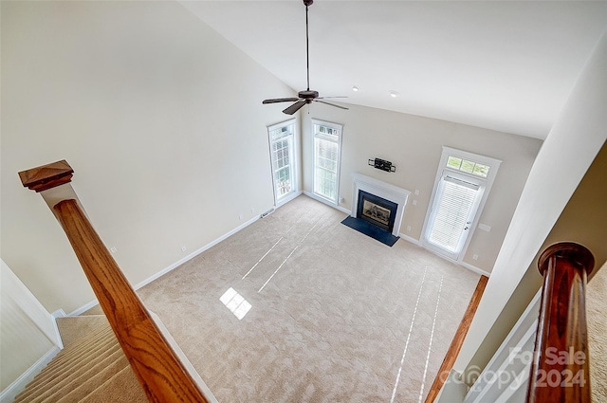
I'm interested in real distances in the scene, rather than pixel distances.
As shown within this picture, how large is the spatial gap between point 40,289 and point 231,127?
406 centimetres

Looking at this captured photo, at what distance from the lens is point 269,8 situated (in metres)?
3.13

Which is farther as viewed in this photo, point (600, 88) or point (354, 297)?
point (354, 297)

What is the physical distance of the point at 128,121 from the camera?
158 inches

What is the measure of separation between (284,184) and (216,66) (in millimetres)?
3522

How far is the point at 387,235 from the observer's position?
634cm

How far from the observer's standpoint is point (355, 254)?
5828mm

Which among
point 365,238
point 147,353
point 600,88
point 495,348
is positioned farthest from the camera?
point 365,238

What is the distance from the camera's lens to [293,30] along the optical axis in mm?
3479

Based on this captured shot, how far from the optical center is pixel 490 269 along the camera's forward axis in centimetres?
509

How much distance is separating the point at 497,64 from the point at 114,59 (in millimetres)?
4718

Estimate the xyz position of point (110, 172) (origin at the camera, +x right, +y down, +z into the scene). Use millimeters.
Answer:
(-3009, -458, 4051)

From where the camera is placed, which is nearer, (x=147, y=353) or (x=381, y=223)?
(x=147, y=353)

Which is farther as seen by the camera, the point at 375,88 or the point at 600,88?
the point at 375,88

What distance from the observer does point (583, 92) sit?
1.54 m

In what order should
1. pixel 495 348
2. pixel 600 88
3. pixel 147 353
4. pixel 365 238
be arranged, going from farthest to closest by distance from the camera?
1. pixel 365 238
2. pixel 495 348
3. pixel 600 88
4. pixel 147 353

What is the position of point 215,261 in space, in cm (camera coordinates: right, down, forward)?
(-191, 130, 565)

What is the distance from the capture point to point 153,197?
15.3ft

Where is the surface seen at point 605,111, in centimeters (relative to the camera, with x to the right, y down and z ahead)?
(103, -31, 89)

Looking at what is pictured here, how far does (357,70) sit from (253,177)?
3432mm

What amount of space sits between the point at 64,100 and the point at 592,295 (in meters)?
5.42

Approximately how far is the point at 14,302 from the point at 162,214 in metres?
2.27

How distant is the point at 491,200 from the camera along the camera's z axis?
466 cm
